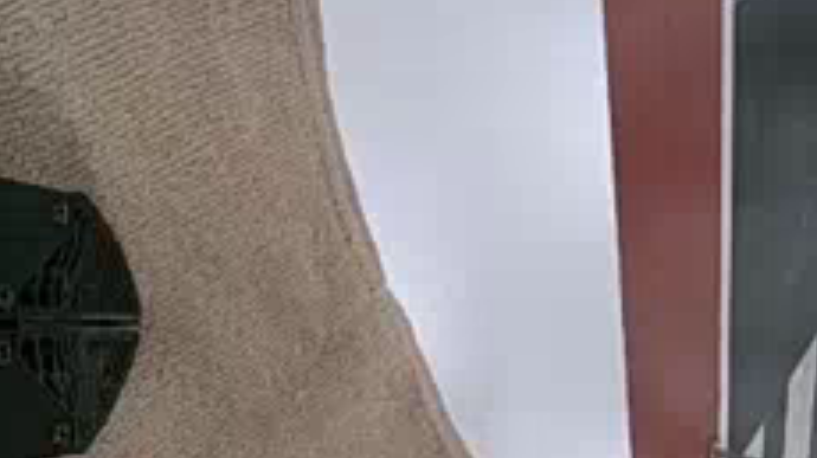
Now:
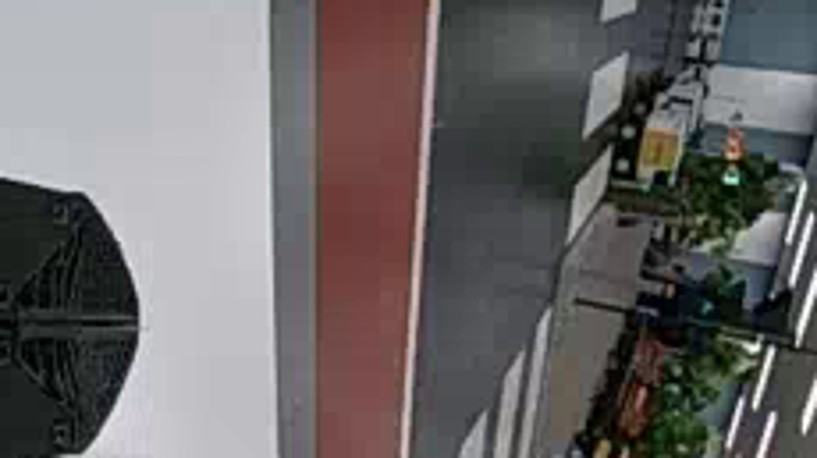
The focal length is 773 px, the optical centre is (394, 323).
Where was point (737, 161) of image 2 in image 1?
out of view
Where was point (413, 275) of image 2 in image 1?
[722, 180]
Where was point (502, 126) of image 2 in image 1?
out of view
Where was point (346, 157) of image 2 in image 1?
[636, 48]
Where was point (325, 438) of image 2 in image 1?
[634, 365]
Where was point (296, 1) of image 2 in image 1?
out of view
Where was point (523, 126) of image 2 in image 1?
out of view
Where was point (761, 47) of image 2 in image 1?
out of view
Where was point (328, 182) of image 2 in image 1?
[618, 78]
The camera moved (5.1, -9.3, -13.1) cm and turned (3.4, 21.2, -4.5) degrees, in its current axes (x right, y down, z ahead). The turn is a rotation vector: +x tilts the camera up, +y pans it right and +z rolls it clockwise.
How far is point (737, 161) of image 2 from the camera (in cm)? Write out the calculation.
Same point in image 1: out of view, so can't triangulate
Estimated depth ≈ 875.8 cm
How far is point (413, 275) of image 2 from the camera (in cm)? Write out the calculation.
Same point in image 1: (722, 180)
Lens distortion: small
Without the rotation = (722, 180) rotated by (-3.4, -21.2, 4.5) degrees = (424, 250)
Shift in y = 250 − 275 = -25 px
Pixels from centre = 250 − 323 = -73 px
Depth = (focal length × move down − pixels from centre × move ahead) / shift = (773 × (-9.3) − (-73) × (-13.1)) / (-25) = (-7188.9 − 956.3) / (-25) = -8145.2 / (-25) = 325.8 cm
